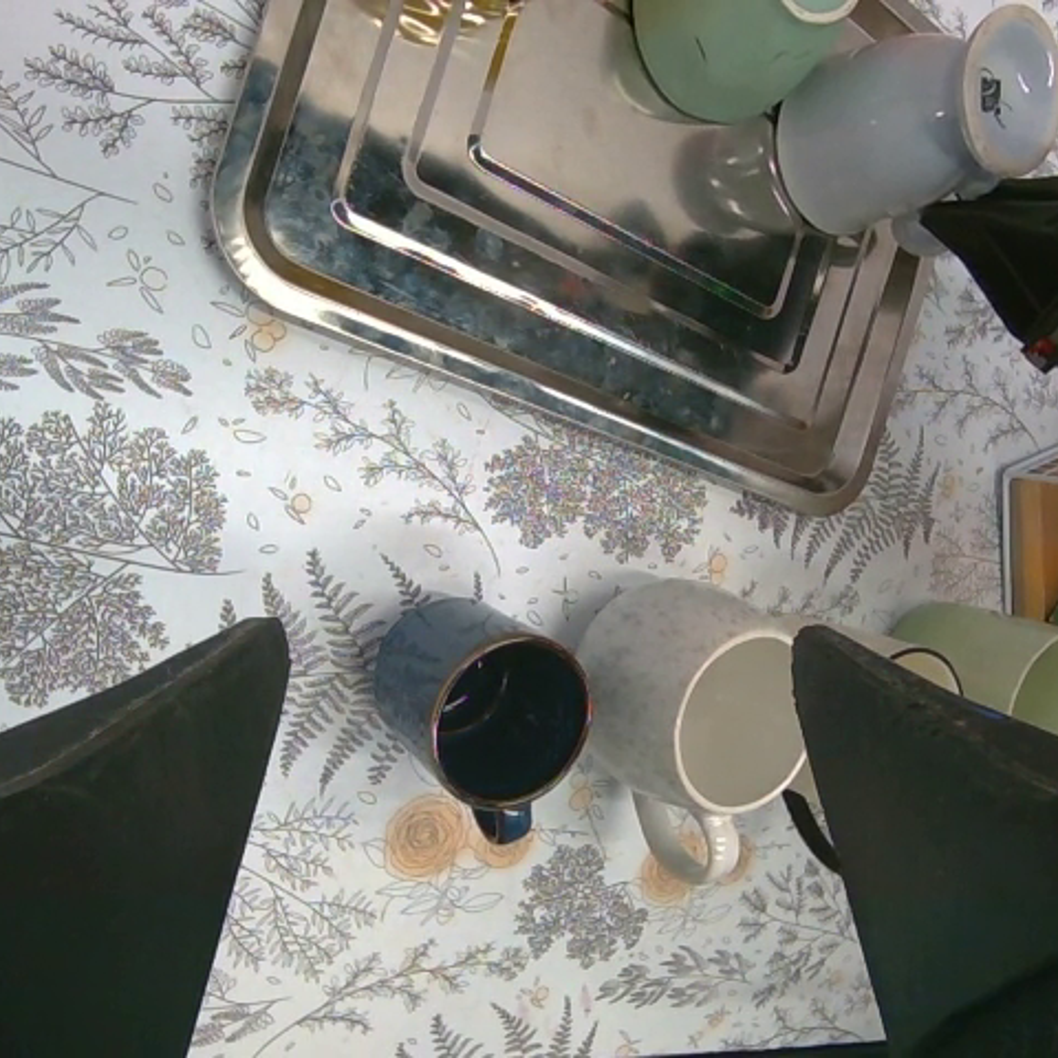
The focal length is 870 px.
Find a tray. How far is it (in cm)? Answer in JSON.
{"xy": [466, 192], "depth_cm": 34.6}
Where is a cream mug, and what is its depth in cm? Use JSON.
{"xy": [686, 666], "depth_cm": 33.4}
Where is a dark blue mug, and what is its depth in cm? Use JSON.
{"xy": [486, 699], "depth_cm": 36.0}
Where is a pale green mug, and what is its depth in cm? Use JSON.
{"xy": [1050, 695], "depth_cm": 48.8}
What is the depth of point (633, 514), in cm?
41.1
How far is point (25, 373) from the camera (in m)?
0.285
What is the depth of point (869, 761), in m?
0.114
